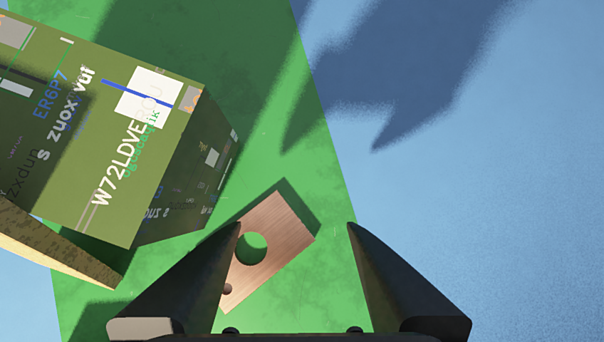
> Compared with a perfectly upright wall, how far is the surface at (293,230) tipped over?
90 degrees
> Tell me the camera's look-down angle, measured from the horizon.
81 degrees
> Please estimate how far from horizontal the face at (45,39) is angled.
0 degrees
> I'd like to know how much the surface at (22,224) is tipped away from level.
90 degrees
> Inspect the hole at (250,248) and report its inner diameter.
2.4 centimetres
